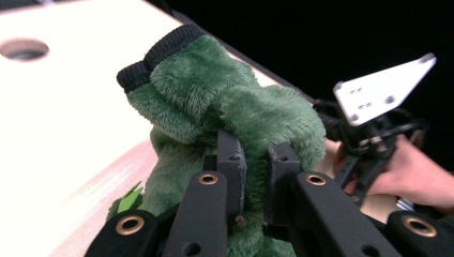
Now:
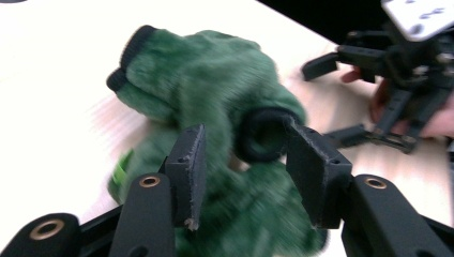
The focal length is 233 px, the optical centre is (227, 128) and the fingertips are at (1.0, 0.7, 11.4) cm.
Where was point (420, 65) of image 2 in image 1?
[364, 139]
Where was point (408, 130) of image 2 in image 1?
[355, 191]
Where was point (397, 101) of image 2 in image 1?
[348, 164]
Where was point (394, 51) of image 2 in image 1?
[344, 125]
